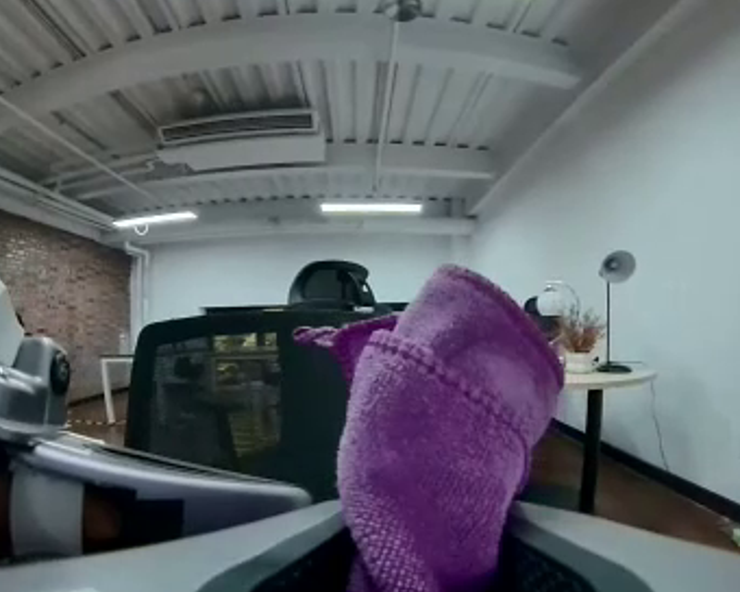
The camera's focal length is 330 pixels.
how far away is pixel <127, 349> from the camera in this shot
No need to be exact.
=> About 4.8 m
What is the depth value of pixel <708, 532>? No need to be exact.
=> About 0.7 m
Do you think pixel <634, 408> or pixel <325, 227> is closer to the camera?
=> Pixel <634, 408>
Need to know if pixel <125, 334> is further from the camera than pixel <273, 318>. Yes or no?
=> Yes
What's the range from the camera to pixel <392, 57>? No need to be exact.
=> About 1.9 m
Judging from the image, how far is pixel <127, 349> from pixel <325, 227>? No need to be exact.
=> About 3.7 m
